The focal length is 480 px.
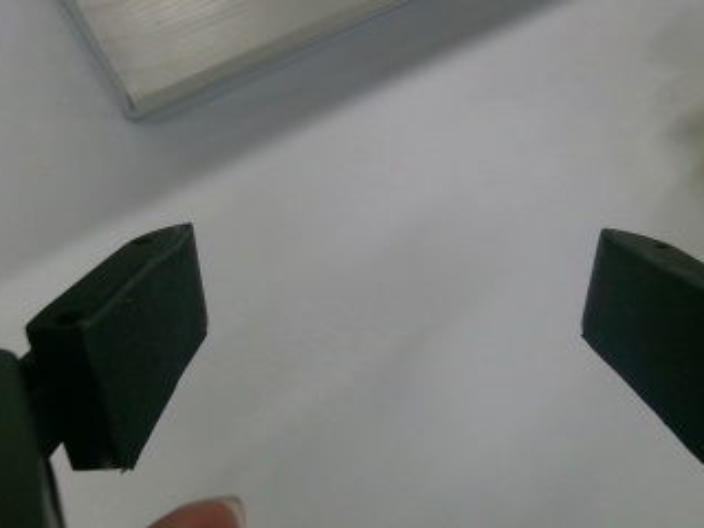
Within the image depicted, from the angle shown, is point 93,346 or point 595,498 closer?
point 93,346

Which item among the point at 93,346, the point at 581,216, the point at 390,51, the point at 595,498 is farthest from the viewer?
the point at 390,51

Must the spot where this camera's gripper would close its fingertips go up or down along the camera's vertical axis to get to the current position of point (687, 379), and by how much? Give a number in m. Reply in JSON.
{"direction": "down", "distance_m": 0.024}

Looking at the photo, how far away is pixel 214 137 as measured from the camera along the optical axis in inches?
8.97

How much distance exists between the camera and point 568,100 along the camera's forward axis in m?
0.244

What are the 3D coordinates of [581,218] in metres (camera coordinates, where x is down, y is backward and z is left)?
(-0.021, -0.214, -0.105)

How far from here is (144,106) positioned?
0.223 metres

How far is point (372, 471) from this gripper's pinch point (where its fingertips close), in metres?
0.099

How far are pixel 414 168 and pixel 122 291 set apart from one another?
169 millimetres

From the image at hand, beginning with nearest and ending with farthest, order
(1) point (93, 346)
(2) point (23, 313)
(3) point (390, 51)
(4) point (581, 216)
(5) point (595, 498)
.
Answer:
(1) point (93, 346) → (5) point (595, 498) → (2) point (23, 313) → (4) point (581, 216) → (3) point (390, 51)

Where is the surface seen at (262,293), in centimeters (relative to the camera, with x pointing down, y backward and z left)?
(1.2, -19.5, 3.6)

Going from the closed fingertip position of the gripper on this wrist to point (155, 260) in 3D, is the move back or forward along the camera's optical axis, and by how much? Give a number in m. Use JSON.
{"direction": "back", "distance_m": 0.021}

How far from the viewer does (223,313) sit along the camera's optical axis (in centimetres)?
19.1

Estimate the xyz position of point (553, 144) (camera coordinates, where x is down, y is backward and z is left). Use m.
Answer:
(-0.059, -0.232, -0.099)

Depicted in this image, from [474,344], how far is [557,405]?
0.038 m

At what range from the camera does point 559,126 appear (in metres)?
0.236

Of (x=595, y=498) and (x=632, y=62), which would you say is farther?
(x=632, y=62)

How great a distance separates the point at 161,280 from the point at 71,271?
0.446ft

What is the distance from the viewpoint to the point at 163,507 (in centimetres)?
16.2

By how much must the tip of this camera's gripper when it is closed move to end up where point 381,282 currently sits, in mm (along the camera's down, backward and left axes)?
(12, -91, -5)

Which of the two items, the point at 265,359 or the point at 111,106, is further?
the point at 111,106

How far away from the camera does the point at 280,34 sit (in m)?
0.238

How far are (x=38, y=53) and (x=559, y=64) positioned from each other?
10.75 inches

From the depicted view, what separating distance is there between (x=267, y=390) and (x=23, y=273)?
4.42 inches

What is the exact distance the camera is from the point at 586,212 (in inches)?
8.49

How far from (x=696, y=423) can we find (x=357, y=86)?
0.695 ft

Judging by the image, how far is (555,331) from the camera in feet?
0.628
